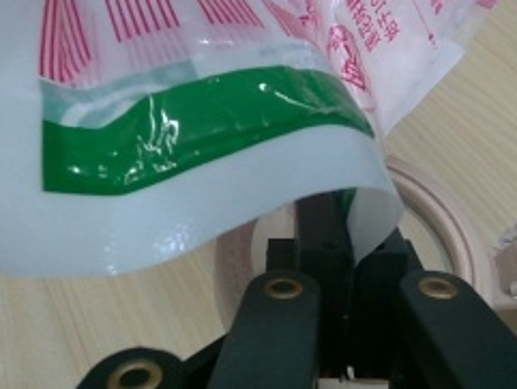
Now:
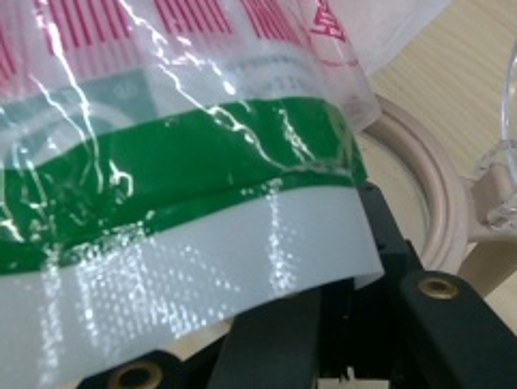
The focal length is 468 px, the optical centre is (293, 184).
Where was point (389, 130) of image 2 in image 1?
[417, 196]
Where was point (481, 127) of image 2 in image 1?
[499, 176]
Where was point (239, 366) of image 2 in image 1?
on the gripper
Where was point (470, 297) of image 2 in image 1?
on the gripper
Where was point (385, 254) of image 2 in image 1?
on the gripper
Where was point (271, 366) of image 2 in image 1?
on the gripper
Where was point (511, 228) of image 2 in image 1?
out of view
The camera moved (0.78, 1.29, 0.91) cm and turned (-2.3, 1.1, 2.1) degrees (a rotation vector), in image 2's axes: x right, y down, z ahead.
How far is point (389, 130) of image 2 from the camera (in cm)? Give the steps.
Same point in image 1: (417, 196)
Lens distortion: small
Without the rotation = (417, 196) rotated by (2.3, -1.1, -2.1) degrees = (407, 173)
Disparity in y = 173 - 130 = 43 px
Pixels from centre = 173 - 184 = -11 px
Depth = (focal length * move down - pixels from centre * move ahead) / disparity = (468 * 1.29 - (-11) * 0.91) / 43 = (603.72 - (-10.01)) / 43 = 613.73 / 43 = 14.3 cm
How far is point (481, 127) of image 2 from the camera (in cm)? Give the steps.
Same point in image 1: (499, 176)
Lens distortion: small
Without the rotation = (499, 176) rotated by (2.3, -1.1, -2.1) degrees = (488, 150)
Disparity in y = 150 - 127 = 23 px
Pixels from centre = 150 - 184 = -34 px
Depth = (focal length * move down - pixels from centre * move ahead) / disparity = (468 * 1.29 - (-34) * 0.91) / 23 = (603.72 - (-30.94)) / 23 = 634.66 / 23 = 27.6 cm
